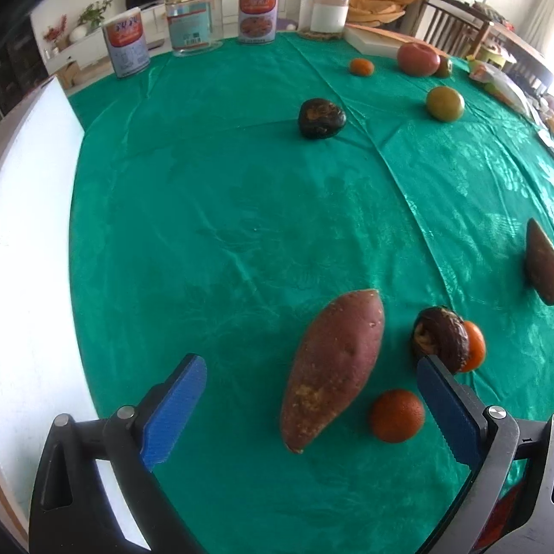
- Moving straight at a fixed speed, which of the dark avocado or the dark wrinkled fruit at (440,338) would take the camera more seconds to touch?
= the dark avocado
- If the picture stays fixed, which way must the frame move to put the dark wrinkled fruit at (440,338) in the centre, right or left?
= right
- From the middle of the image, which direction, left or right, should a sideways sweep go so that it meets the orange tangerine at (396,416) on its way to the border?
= right
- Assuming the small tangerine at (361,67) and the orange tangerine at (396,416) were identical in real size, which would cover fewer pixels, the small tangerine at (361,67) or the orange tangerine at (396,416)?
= the small tangerine
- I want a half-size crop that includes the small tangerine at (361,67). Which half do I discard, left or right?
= left
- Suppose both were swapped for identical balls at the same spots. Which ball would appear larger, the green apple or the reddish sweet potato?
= the reddish sweet potato
